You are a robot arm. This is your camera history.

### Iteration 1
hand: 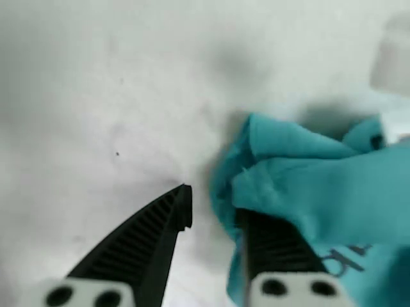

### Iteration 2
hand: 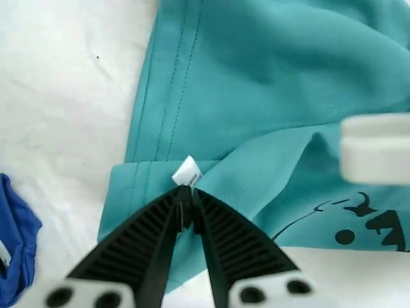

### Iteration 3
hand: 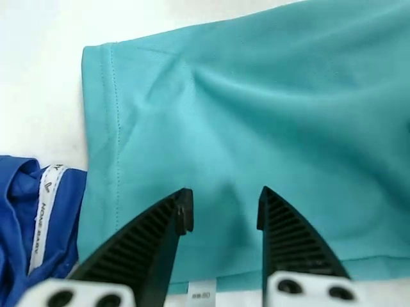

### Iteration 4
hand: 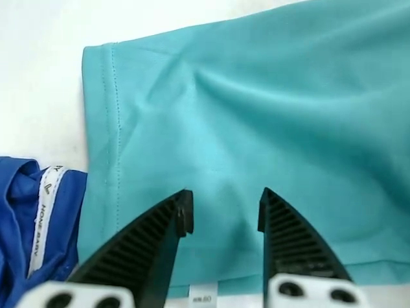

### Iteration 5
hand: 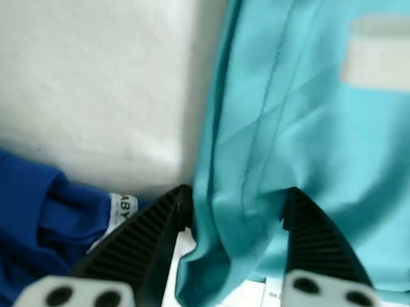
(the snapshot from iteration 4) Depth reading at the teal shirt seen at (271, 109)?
About 16.1 centimetres.
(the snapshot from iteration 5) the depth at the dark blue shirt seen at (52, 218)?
About 12.3 centimetres.
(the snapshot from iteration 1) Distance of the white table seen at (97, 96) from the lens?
About 10.6 centimetres.
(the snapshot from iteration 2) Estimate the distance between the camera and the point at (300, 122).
About 15.9 centimetres.
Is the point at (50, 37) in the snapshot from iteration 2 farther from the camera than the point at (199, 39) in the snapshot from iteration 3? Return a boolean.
False
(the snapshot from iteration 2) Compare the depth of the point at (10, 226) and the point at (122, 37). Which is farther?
The point at (10, 226).
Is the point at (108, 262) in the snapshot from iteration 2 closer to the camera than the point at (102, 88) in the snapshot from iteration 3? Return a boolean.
True
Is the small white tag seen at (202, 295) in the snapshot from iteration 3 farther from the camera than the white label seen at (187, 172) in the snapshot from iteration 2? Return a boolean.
False
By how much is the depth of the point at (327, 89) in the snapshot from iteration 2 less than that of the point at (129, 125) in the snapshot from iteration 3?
2.3 centimetres.
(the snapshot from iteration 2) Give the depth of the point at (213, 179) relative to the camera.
About 15.6 centimetres.
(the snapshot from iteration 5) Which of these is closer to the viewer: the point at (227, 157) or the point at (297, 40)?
The point at (297, 40).
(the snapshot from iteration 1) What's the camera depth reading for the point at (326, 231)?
About 9.6 centimetres.
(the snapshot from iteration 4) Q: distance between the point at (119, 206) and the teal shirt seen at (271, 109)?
About 9.8 centimetres.
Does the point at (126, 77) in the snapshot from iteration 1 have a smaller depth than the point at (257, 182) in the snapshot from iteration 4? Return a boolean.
True
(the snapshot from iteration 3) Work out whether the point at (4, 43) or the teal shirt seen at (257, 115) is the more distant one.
The point at (4, 43).
